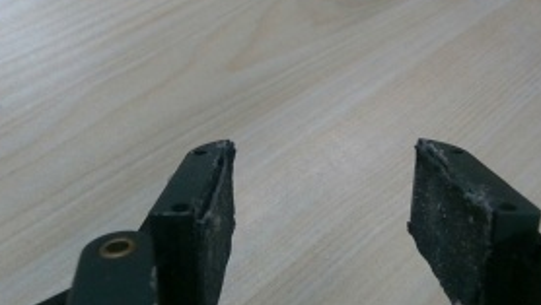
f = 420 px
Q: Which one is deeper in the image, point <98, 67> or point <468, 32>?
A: point <468, 32>
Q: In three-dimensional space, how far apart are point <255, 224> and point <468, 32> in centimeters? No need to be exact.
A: 17
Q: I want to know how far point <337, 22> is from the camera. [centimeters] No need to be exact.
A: 23
